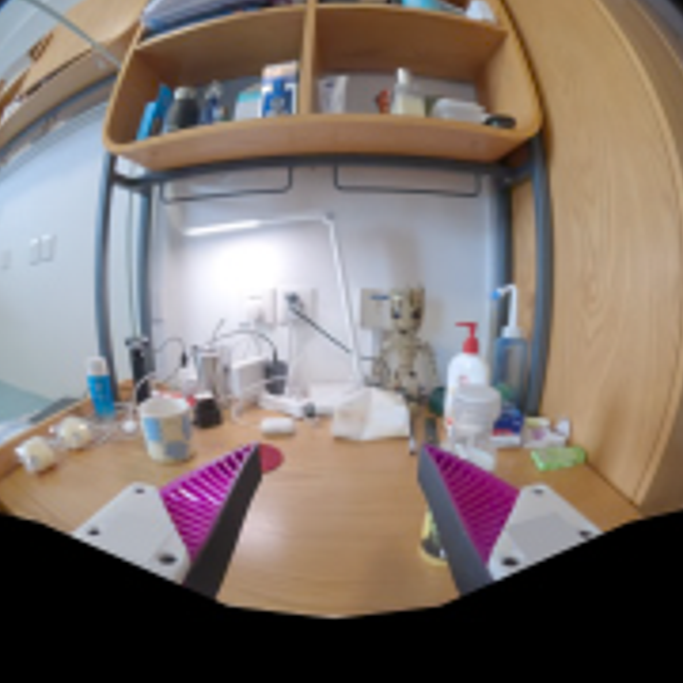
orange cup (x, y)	Not in the image.
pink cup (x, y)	Can't see any pink cup.
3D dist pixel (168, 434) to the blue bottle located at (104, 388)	25.7 cm.
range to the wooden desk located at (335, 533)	37.2 cm.
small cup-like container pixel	(165, 430)
